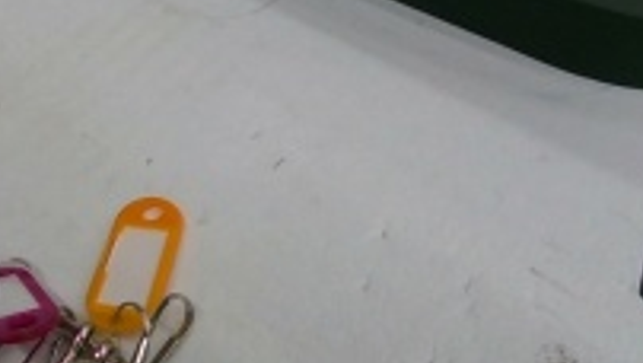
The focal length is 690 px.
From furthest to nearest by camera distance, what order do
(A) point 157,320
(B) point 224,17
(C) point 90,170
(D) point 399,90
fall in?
(B) point 224,17, (D) point 399,90, (C) point 90,170, (A) point 157,320

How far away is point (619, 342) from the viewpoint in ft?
0.638

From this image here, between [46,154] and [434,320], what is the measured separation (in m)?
0.139

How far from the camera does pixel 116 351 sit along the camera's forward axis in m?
0.188

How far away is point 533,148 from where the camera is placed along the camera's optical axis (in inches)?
9.26

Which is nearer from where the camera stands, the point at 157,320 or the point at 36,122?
the point at 157,320

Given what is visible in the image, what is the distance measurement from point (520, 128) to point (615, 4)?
3.14 inches

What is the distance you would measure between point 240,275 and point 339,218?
0.036 m

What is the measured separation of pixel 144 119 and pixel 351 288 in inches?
3.84

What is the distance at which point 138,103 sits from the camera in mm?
247

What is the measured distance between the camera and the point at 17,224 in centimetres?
21.5

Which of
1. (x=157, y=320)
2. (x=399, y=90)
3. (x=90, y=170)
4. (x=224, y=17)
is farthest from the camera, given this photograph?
(x=224, y=17)

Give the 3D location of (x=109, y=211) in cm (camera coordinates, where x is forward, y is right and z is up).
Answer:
(21.9, -6.9, -1.0)

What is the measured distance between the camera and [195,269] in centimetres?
20.6

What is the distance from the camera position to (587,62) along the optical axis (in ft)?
0.823

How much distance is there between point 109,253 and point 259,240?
1.80 inches

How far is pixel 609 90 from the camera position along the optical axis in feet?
0.825

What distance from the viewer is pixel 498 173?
229mm

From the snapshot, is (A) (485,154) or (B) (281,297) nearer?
(B) (281,297)

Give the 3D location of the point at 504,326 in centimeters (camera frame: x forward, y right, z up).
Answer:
(19.7, 4.9, -3.9)

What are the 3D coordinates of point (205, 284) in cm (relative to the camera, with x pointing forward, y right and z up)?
(20.3, -3.5, -3.0)

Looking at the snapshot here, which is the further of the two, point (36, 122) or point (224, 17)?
point (224, 17)

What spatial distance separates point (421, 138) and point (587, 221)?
0.184 feet
